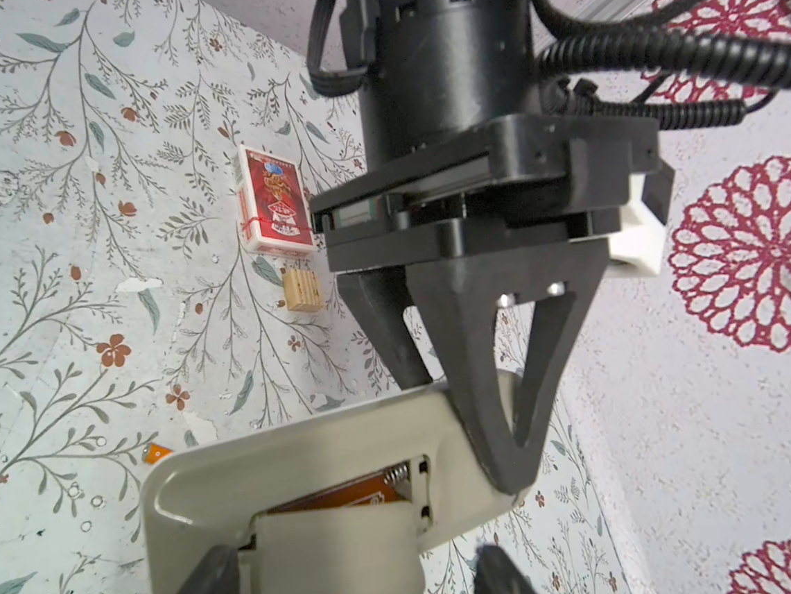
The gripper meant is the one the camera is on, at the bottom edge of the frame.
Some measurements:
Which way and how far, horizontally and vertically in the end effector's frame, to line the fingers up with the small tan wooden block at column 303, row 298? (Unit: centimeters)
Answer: Left by 4.0cm and down by 8.1cm.
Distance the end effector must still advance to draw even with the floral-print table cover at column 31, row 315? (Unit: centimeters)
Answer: Roughly 16.9cm.
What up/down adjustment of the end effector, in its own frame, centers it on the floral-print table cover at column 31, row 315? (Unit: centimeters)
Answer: Down by 3.4cm.
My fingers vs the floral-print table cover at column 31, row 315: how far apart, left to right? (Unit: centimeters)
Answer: Left by 17.9cm.
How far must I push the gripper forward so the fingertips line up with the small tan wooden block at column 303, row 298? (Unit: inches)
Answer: Roughly 11.2in.
